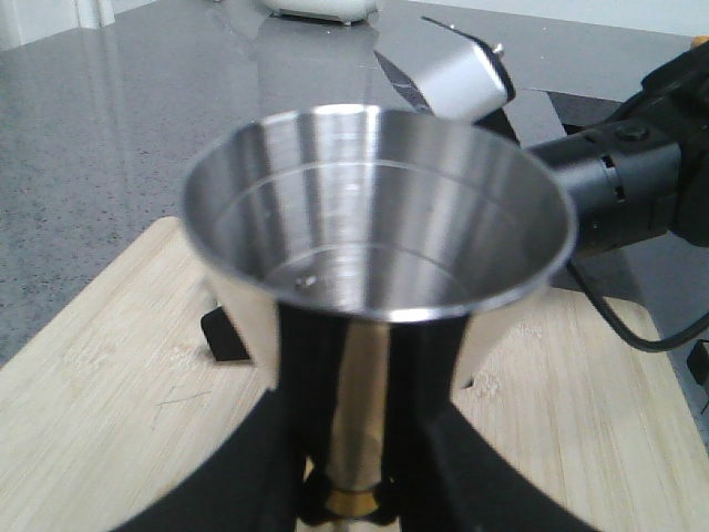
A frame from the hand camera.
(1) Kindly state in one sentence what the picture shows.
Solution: The picture shows a close view of a flared metal cup above a pale wooden board on a grey speckled surface, with a black robotic arm to the right.
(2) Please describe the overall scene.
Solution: A shiny metal cup with a wide, flared rim is seen close to the camera, with dark gripper parts below it. Beneath lies a pale wooden board on a speckled grey surface. A black robotic arm with a cable extends in from the right, and a white object is partly visible at the top edge.
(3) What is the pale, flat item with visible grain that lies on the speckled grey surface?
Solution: A wooden board
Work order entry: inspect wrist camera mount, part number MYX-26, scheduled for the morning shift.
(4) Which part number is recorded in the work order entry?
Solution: MYX-26
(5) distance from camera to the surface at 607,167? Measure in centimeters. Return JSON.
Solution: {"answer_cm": 22.6}
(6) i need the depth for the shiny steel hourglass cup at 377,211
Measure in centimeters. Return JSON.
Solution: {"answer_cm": 9.0}
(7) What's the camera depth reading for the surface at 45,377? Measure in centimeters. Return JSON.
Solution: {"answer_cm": 21.6}
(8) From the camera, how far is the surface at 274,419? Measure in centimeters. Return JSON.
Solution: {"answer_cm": 8.6}
